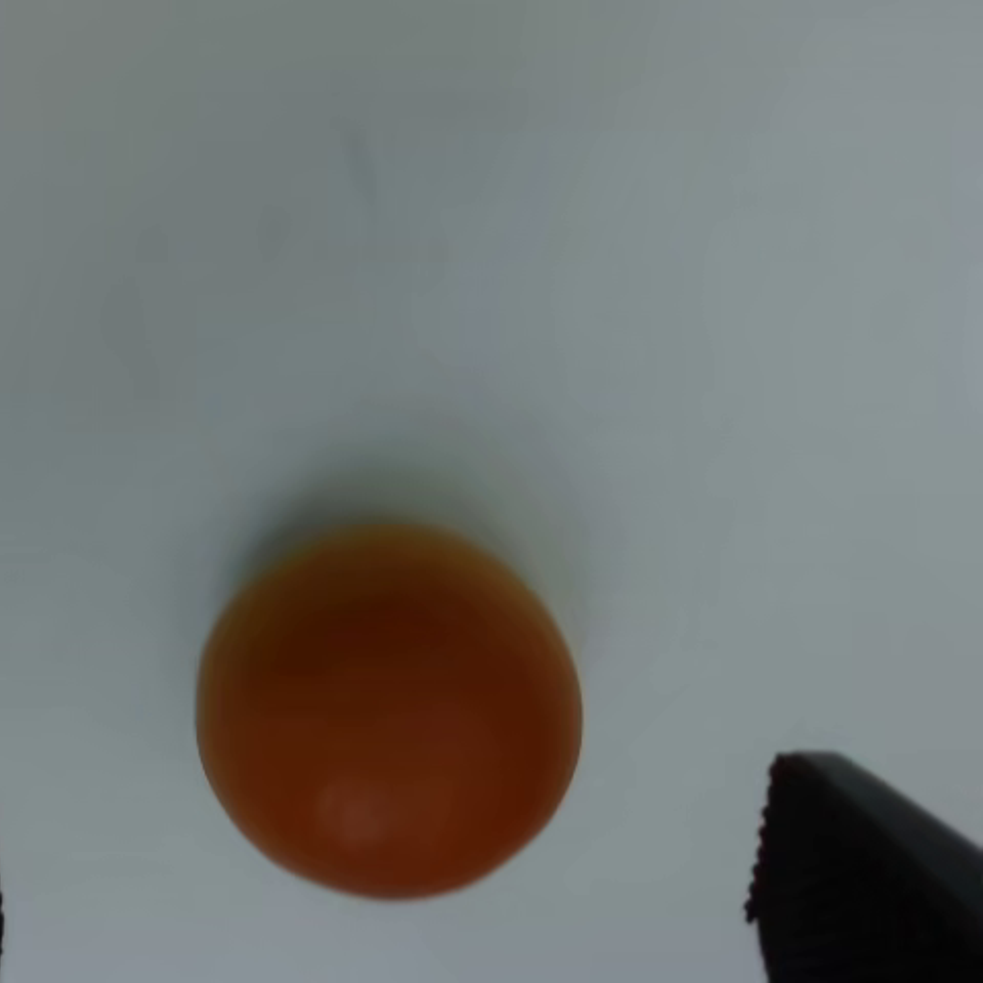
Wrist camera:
From where the picture was taken, the fruit at [388, 707] is about 20 cm away.
